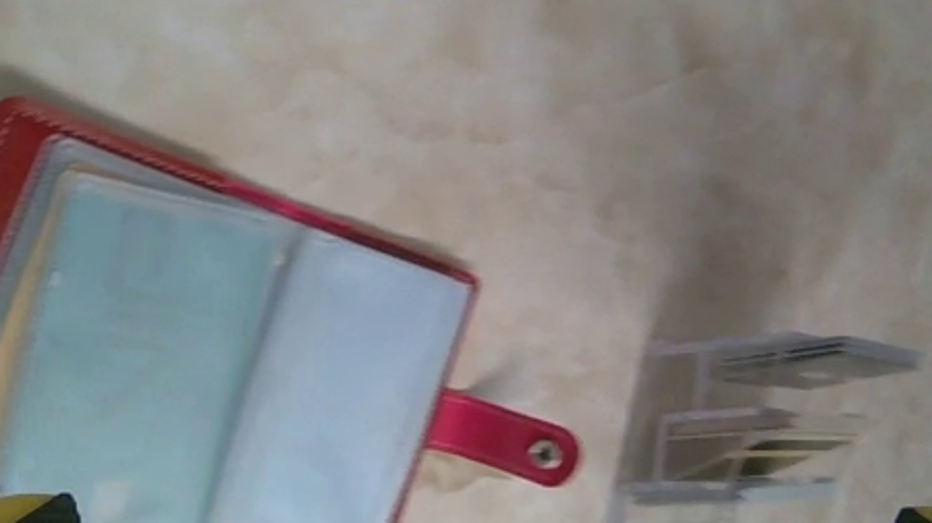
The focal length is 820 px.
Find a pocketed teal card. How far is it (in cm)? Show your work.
Position in the image: (148, 318)
Opposite edges: (27, 335), (240, 396)
Size in the image = √((240 − 27)² + (396 − 335)²) = 222 px
Actual size ≈ 5.7 cm
Depth = focal length × actual size ÷ size in the image = 820 × 5.7 ÷ 222 = 21.1 cm
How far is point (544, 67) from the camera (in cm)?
30.0
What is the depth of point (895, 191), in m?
0.519
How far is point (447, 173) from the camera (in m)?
0.277
